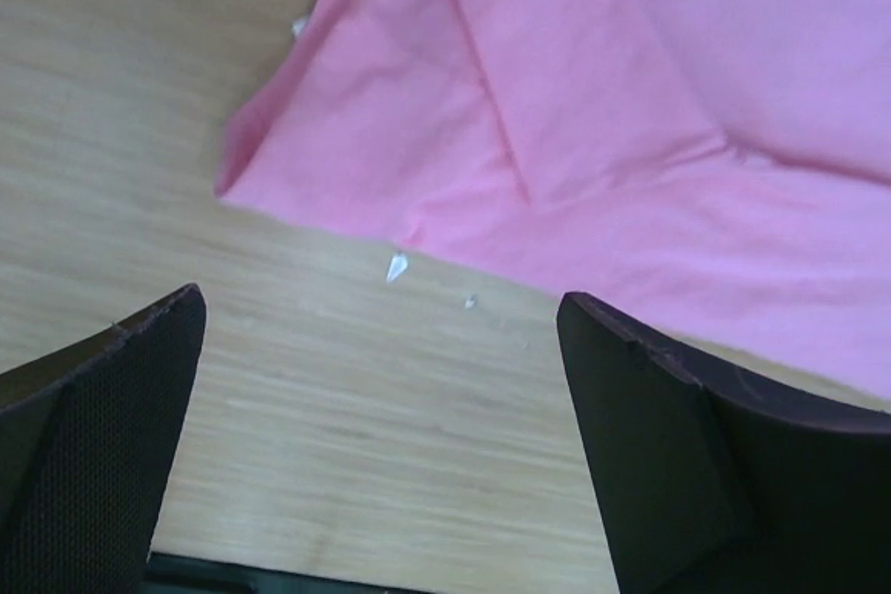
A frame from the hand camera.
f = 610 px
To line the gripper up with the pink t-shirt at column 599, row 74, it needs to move 104 mm right.
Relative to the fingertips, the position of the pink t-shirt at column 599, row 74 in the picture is higher.
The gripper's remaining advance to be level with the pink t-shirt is 168 mm.
